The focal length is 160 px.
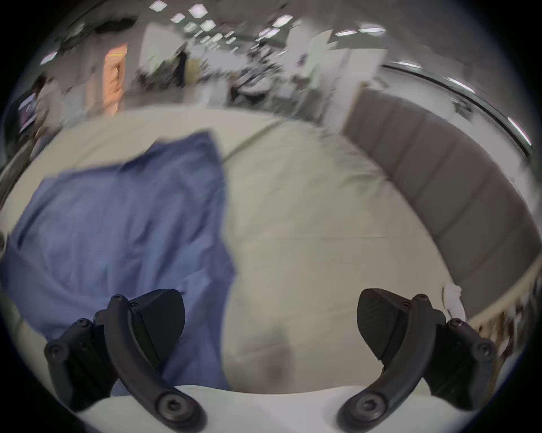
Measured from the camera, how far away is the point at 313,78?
2.36 meters

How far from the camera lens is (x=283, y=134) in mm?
532

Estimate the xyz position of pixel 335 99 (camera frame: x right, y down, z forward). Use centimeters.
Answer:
(116.0, -210.5, 222.9)

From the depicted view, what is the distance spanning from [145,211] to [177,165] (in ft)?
0.33

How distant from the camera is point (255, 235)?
0.21 meters

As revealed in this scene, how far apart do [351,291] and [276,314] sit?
0.11 m

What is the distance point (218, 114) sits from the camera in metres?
0.56

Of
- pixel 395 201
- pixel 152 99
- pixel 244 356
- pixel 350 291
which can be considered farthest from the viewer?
pixel 152 99

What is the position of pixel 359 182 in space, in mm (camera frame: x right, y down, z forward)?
(263, -104, 426)

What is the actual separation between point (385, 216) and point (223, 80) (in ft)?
23.55

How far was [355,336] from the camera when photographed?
0.482ft

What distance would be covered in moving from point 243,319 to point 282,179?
261mm

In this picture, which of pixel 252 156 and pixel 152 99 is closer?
pixel 252 156

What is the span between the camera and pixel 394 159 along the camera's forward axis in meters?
0.50

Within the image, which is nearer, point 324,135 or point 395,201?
point 395,201

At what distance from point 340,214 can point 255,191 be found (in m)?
0.17

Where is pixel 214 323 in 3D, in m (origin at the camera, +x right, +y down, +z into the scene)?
(-0.055, 0.104, 0.129)

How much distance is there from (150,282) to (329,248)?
0.796ft

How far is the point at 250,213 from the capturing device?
0.781 feet

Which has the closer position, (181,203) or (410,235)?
(181,203)

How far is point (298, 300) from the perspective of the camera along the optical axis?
170mm

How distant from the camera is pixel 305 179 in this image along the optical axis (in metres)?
0.35

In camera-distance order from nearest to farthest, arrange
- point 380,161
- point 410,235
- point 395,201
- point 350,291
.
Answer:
1. point 350,291
2. point 410,235
3. point 395,201
4. point 380,161
